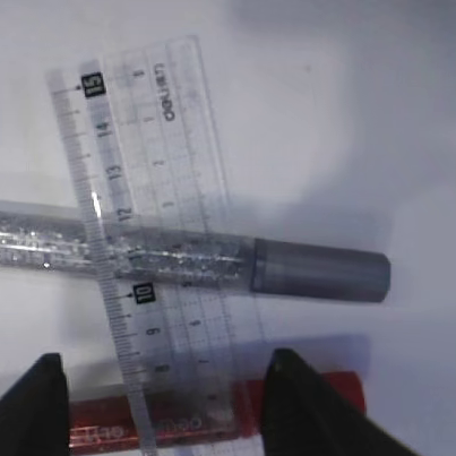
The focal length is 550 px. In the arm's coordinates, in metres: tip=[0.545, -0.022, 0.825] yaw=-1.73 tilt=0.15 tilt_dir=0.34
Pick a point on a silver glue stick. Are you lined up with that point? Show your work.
Silver glue stick: at (121, 250)
Spot straight below the gripper: (166, 326)
Gap right in the image ≈ -0.011 m
Gap up in the image ≈ 0.020 m
Image right, in the arm's axes = (cos(yaw), sin(yaw)) = (cos(-1.73), sin(-1.73)) = (-0.159, -0.987)
Image up, in the arm's axes = (-sin(yaw), cos(yaw)) = (0.987, -0.159)
Move = gap right * image right + gap up * image up = -0.011 * (-0.159, -0.987) + 0.020 * (0.987, -0.159) = (0.021, 0.008) m
Goal = tip + move = (0.545, -0.022) + (0.021, 0.008) = (0.566, -0.014) m
Length of the move = sqrt(0.021^2 + 0.008^2) = 0.022 m
Lined up (within 0.02 m)? 0.022 >= 0.02, so no
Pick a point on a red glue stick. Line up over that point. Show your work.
Red glue stick: at (110, 424)
Spot straight below the gripper: (166, 326)
Gap right in the image ≈ -0.014 m
Gap up in the image ≈ -0.026 m
Image right, in the arm's axes = (cos(yaw), sin(yaw)) = (cos(-1.73), sin(-1.73)) = (-0.159, -0.987)
Image up, in the arm's axes = (-sin(yaw), cos(yaw)) = (0.987, -0.159)
Move = gap right * image right + gap up * image up = -0.014 * (-0.159, -0.987) + (-0.026) * (0.987, -0.159) = (-0.023, 0.018) m
Goal = tip + move = (0.545, -0.022) + (-0.023, 0.018) = (0.522, -0.004) m
Length of the move = sqrt((-0.023)^2 + 0.018^2) = 0.029 m
Lined up to begin with (within 0.02 m)? 0.029 >= 0.02, so no
